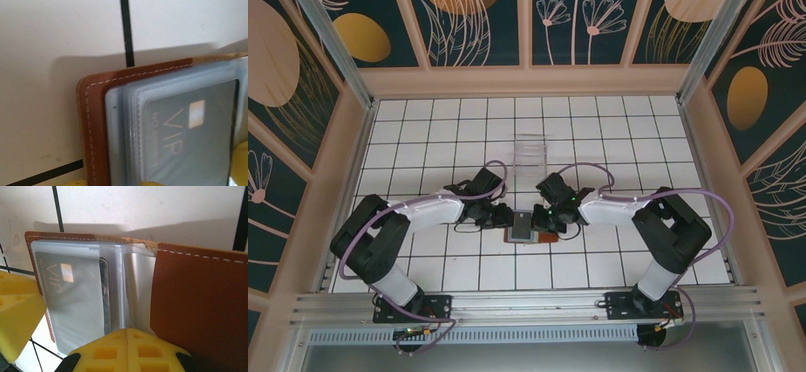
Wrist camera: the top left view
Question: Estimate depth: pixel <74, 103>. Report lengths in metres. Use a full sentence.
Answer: Along the camera's viewing axis, pixel <74, 103> is 0.090 m out.

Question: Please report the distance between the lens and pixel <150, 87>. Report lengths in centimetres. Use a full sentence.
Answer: The distance from the camera to pixel <150, 87> is 8.7 cm.

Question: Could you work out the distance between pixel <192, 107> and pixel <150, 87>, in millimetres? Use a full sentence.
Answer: The straight-line distance between pixel <192, 107> and pixel <150, 87> is 24 mm.

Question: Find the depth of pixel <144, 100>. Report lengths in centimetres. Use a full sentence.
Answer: From the viewpoint of this photo, pixel <144, 100> is 8.7 cm away.

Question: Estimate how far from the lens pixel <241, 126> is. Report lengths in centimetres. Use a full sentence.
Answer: In camera coordinates, pixel <241, 126> has a depth of 12.1 cm.

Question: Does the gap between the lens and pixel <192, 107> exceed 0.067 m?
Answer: Yes

